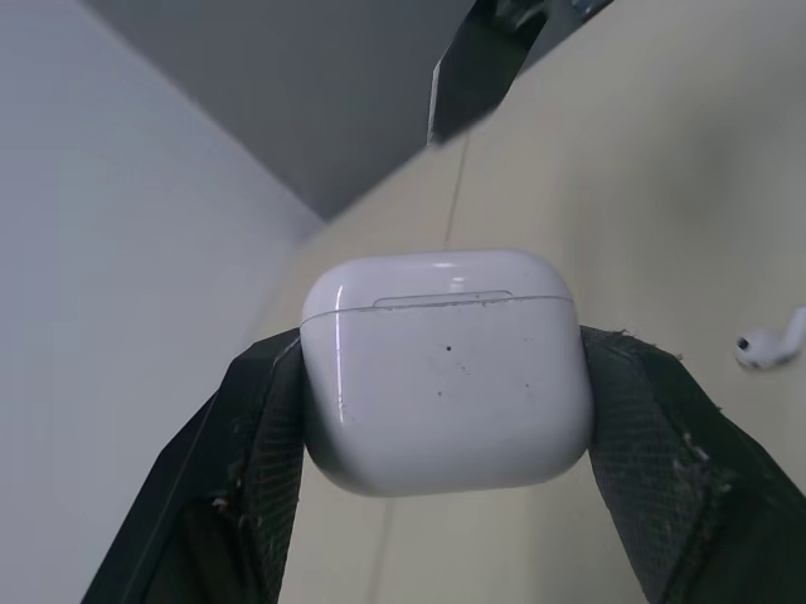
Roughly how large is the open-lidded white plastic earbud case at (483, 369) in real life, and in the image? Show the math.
True size ≈ 4.8 cm
Opposite edges: (308, 382), (584, 362)
Size in pixels = √((584 - 308)² + (382 - 362)²) = 277 px
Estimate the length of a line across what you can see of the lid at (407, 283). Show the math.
True size ≈ 4.6 cm
Opposite edges: (310, 291), (556, 271)
Size in pixels = √((556 - 310)² + (291 - 271)²) = 247 px
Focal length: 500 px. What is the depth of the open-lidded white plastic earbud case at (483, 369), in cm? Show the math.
Distance = focal length · true size / size in pixels = 500 · 4.8 / 277 = 8.7 cm
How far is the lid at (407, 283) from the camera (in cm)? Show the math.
Distance = focal length · true size / size in pixels = 500 · 4.6 / 247 = 9.3 cm
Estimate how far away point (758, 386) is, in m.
0.183
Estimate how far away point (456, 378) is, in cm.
8.1
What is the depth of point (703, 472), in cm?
6.0
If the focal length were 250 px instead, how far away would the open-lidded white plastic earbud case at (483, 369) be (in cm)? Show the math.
Distance = focal length · true size / size in pixels = 250 · 4.8 / 277 = 4.3 cm
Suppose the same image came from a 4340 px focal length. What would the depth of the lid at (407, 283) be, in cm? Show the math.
Distance = focal length · true size / size in pixels = 4340 · 4.6 / 247 = 80.8 cm
